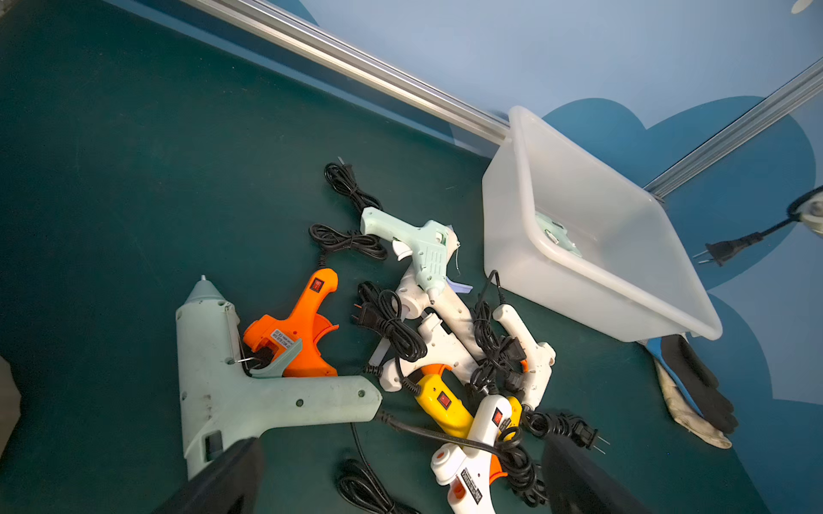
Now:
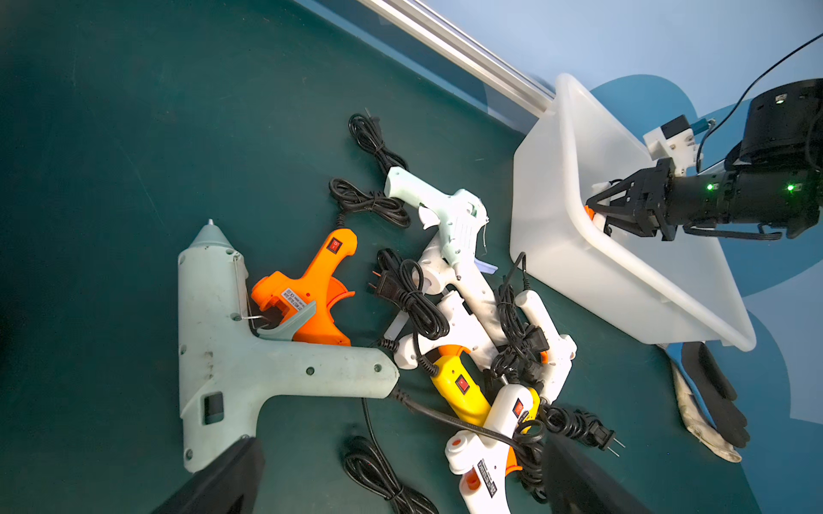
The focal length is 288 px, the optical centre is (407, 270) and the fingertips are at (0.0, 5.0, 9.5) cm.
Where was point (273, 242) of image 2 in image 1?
[261, 288]
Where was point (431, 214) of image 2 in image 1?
[403, 246]
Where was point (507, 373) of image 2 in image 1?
[487, 385]
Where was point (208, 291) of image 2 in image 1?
[203, 341]
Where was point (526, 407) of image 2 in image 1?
[506, 416]
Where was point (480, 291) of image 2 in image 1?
[457, 310]
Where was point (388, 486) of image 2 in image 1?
[380, 504]
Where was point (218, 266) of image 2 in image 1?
[212, 317]
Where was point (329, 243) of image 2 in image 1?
[312, 284]
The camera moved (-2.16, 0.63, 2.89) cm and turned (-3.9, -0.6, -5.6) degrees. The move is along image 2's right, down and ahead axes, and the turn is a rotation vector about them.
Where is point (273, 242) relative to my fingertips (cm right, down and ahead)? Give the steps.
Match in image 1: (261, 288)
Lens distortion: small, but non-square pixels can throw off triangulation
Depth ≈ 25.9 cm
Right of the camera = (x - centre x) × depth / focal length = (273 - 407) × 25.9 / 288 = -12.1 cm
Down from the camera = (y - centre y) × depth / focal length = (242 - 270) × 25.9 / 288 = -2.5 cm
Offset = (right, down, depth) - fingertips = (-12.1, -2.5, 25.9) - (0.0, 5.0, 9.5) = (-12.1, -7.5, 16.4) cm
Between the fingers? no
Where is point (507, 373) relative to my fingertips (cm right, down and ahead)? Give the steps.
Match in image 1: (487, 385)
Lens distortion: small
With the camera's turn undone = (487, 385) rotated by (3.9, 0.6, 5.6) degrees = (478, 370)
Parallax in x = 478 - 507 = -29 px
Pixels from centre = 478 - 407 = 71 px
Depth = (focal length × move right - pixels from centre × move ahead) / parallax = (288 × (-2.16) - 71 × 2.89) / (-29) = (-622.08 - 205.19) / (-29) = -827.27 / (-29) = 28.5 cm
Right of the camera ≈ 10.0 cm
Down from the camera ≈ 9.5 cm
Offset = (right, down, depth) - fingertips = (10.0, 9.5, 28.5) - (0.0, 5.0, 9.5) = (10.0, 4.5, 19.0) cm
Between the fingers? no
